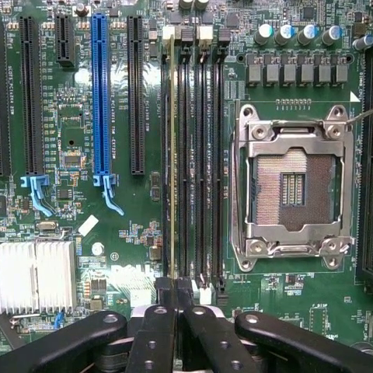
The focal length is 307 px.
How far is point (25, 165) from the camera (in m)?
0.184
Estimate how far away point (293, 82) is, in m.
0.182
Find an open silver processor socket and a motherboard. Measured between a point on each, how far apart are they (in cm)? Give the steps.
Open silver processor socket: pixel (294, 189), depth: about 18.9 cm
Motherboard: pixel (79, 155), depth: about 18.7 cm
Offset across the image: about 13.4 cm
Depth offset = 18.9 - 18.7 = 0.2 cm
Total distance = sqrt(offset across the image^2 + depth offset^2) = sqrt(13.4^2 + 0.2^2) = 13.4 cm
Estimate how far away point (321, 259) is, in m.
0.196
